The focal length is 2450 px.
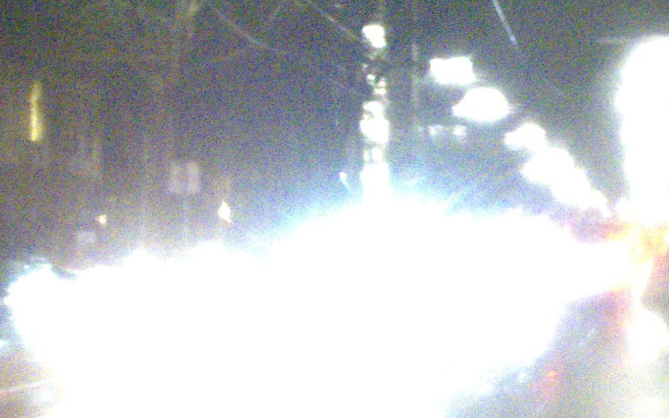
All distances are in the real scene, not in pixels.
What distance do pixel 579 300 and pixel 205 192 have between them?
30.5 ft

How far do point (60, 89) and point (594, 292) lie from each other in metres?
14.3

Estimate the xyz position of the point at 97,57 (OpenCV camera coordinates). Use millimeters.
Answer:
(-4574, -2908, 47617)

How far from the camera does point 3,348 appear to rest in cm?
4116

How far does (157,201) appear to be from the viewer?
56.2 metres

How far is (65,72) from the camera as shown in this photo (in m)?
48.0

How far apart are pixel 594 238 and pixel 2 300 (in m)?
18.8

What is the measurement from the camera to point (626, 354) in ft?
183

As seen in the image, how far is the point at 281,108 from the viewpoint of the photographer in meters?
73.5

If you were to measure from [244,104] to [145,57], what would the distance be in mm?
26363

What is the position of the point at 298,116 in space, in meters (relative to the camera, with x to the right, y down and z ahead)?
(-1.09, -2.76, 74.18)

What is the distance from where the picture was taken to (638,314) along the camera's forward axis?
55.8m

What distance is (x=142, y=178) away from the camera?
5636 cm

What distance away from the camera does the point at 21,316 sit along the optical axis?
41256 mm

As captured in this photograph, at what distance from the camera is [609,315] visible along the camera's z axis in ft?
184

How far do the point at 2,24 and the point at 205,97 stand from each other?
955 cm

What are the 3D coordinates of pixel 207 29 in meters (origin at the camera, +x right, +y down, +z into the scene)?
(-2.83, -3.99, 54.97)
